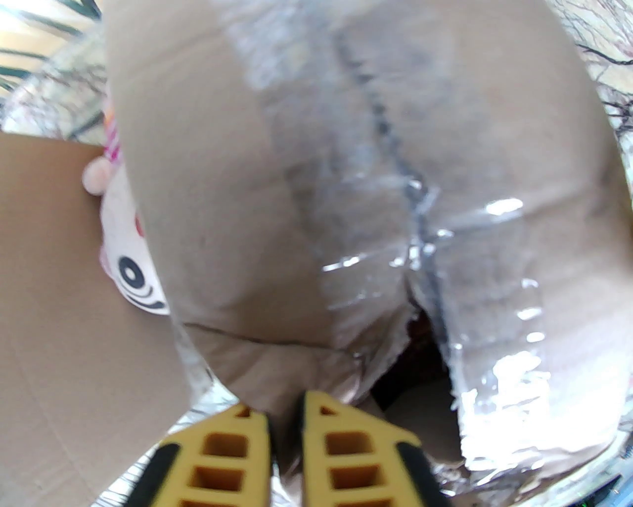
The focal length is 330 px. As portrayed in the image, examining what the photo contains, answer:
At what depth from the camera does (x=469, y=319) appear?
6.5 cm

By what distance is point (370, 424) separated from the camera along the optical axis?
69 millimetres

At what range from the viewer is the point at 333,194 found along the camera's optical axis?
73mm

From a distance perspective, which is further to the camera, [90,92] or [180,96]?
[90,92]

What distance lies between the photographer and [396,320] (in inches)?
3.05

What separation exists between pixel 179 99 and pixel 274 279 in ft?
0.171

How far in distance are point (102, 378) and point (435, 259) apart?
18.2cm

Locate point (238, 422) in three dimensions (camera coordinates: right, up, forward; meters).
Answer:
(-0.012, -0.044, 0.071)

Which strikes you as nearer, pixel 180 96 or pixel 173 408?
pixel 180 96

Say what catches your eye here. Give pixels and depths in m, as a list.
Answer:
- white-and-pink plush toy (123,256): 0.170 m

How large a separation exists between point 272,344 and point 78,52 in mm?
411

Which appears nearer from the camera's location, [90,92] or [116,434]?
[116,434]

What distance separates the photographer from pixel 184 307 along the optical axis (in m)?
0.085

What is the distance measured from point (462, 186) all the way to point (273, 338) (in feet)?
0.191

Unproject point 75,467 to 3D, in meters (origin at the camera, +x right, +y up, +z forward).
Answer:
(-0.110, -0.116, 0.109)

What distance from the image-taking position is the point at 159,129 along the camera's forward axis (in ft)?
0.260

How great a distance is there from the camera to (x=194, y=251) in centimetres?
8.2

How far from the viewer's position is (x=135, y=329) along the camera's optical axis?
193mm
